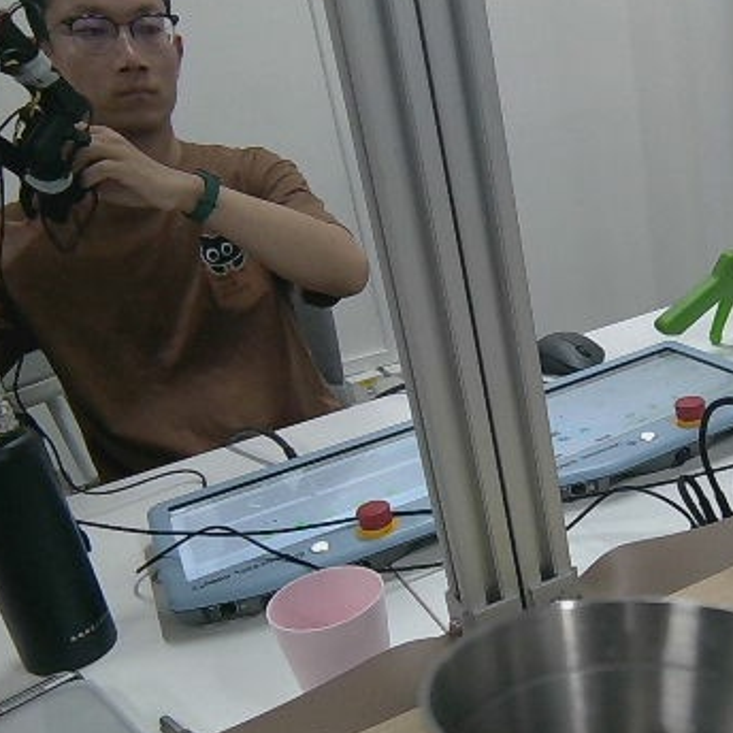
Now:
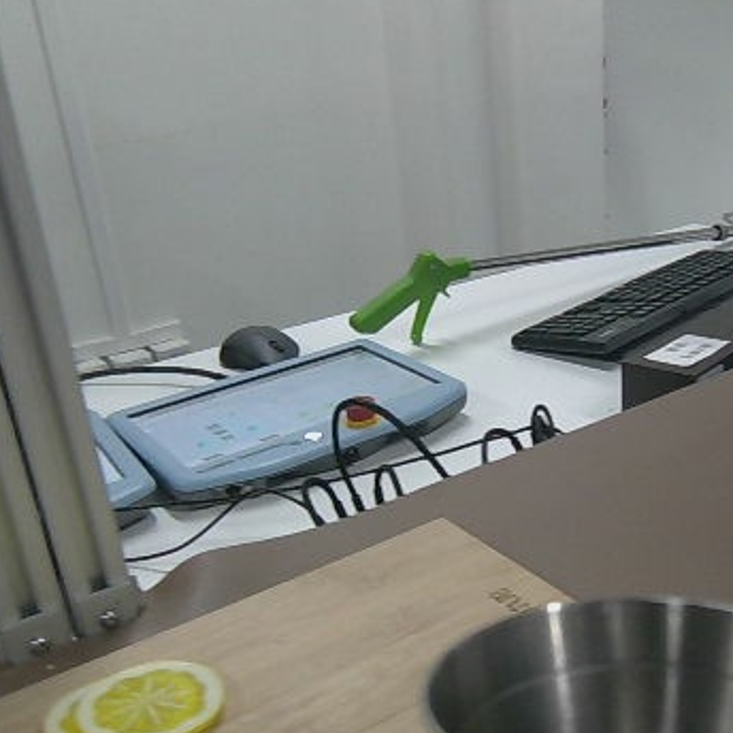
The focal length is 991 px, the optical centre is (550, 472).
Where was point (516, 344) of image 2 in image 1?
out of view
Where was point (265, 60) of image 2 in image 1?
[521, 77]
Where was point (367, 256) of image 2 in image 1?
[614, 261]
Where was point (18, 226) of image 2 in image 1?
[511, 244]
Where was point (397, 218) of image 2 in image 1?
[643, 222]
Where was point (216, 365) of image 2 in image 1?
hidden
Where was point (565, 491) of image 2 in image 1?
out of view
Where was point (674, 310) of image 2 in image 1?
out of view
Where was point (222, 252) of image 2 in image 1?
hidden
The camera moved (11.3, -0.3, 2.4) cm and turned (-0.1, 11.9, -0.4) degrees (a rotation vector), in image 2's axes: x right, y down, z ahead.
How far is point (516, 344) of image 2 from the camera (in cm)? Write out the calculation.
In image 1: out of view, so can't triangulate
Depth by eye ≈ 117.0 cm
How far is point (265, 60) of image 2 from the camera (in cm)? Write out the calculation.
In image 1: (521, 77)
Lens distortion: small
Without the rotation = (521, 77) rotated by (0.1, -11.9, 0.4) degrees = (313, 63)
Parallax in x = 313 - 265 = 48 px
Pixels from centre = 313 - 550 = -237 px
Depth = (focal length × move right - pixels from centre × move ahead) / parallax = (991 × 11.3 - (-237) × 2.4) / 48 = (11198.3 - (-568.8)) / 48 = 11767.1 / 48 = 245.1 cm
